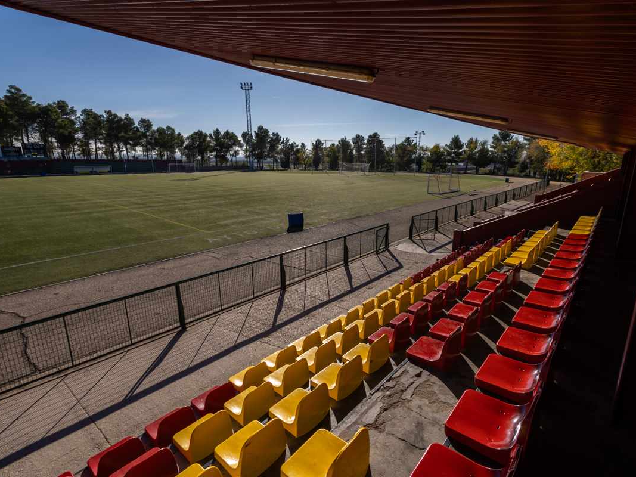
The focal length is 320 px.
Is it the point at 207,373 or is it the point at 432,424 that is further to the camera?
the point at 207,373

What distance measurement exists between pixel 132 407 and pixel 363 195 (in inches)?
1399

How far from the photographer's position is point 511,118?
444 inches

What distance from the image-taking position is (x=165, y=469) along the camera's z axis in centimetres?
366

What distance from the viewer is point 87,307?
722 cm

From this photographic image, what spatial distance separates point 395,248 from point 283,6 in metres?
13.8

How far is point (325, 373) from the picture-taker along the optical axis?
5545 mm

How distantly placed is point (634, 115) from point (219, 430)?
33.4ft

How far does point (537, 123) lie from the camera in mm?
11822

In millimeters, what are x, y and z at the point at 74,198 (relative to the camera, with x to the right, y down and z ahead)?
(-24902, -4052, 34518)

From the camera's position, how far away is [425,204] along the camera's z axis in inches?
1259

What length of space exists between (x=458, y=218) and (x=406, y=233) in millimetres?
6804

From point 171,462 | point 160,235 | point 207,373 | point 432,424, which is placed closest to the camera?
point 171,462

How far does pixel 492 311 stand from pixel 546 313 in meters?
1.55

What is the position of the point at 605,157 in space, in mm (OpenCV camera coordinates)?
(27593, -7795, 29915)

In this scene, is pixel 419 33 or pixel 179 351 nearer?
pixel 419 33

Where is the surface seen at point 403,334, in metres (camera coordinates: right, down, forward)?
(1.80, 2.00, 6.70)

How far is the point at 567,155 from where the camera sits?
105ft

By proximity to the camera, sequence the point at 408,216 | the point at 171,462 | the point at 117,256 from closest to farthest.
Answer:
the point at 171,462, the point at 117,256, the point at 408,216

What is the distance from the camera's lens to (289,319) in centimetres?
932

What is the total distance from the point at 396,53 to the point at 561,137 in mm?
16763

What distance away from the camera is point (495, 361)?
481 centimetres

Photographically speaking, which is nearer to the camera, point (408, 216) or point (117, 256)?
point (117, 256)
